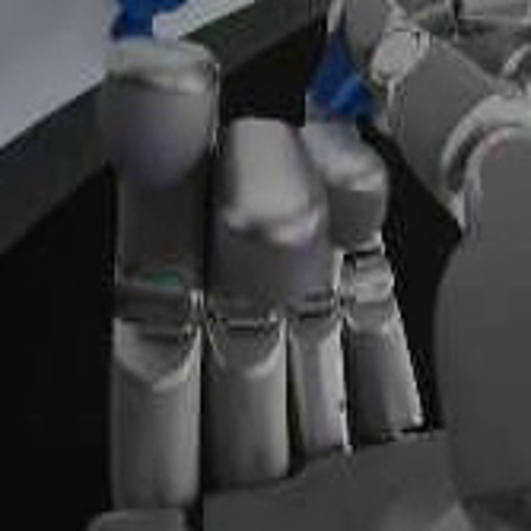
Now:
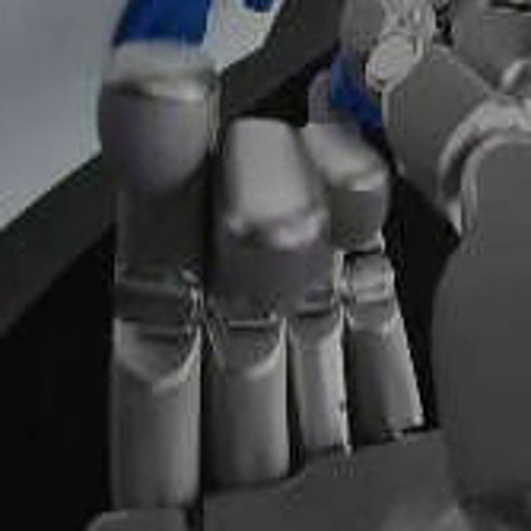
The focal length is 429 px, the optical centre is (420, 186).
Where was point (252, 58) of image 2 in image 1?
[256, 7]
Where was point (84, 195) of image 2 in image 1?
[74, 130]
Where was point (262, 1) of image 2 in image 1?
out of view
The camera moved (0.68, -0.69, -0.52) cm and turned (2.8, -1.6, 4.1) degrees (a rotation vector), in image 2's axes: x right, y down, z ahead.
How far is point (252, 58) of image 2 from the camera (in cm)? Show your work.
Same point in image 1: (256, 7)
Lens distortion: too large to triangulate
Depth ≈ 38.1 cm
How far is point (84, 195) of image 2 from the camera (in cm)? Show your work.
Same point in image 1: (74, 130)
Lens distortion: too large to triangulate
Depth ≈ 24.0 cm
